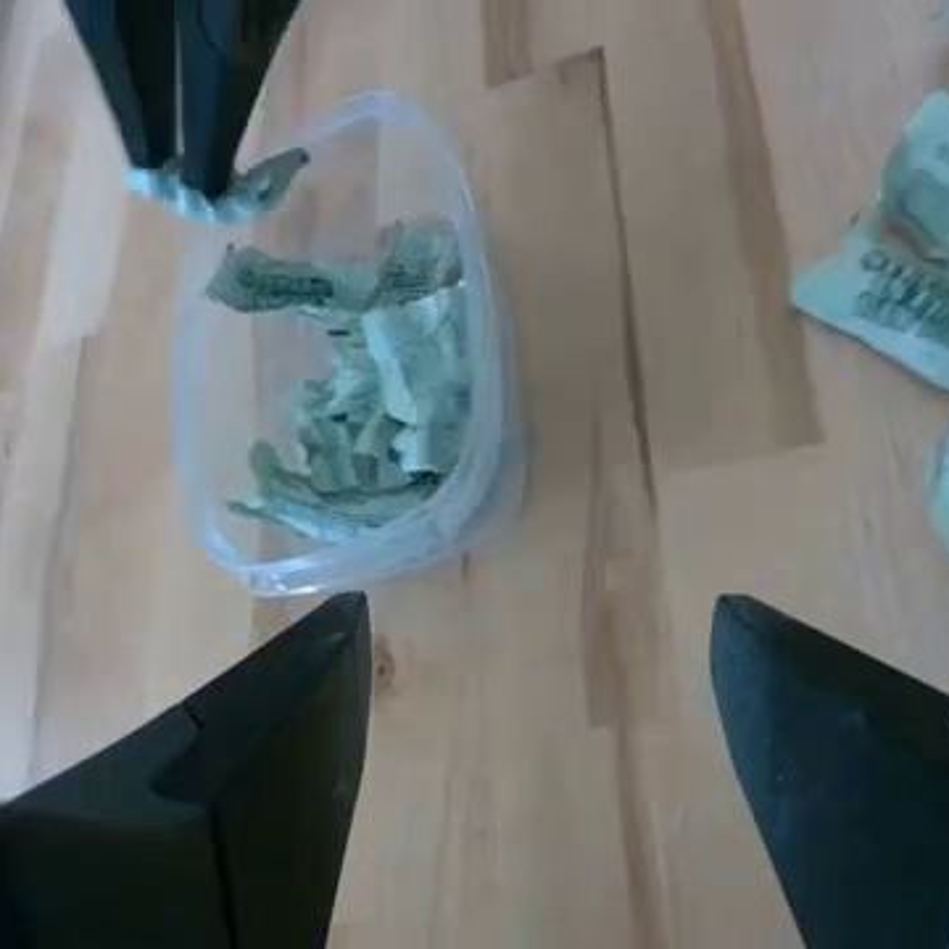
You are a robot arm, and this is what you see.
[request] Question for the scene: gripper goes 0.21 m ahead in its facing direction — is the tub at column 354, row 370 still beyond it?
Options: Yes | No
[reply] No
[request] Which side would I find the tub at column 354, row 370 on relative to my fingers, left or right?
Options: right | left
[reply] left
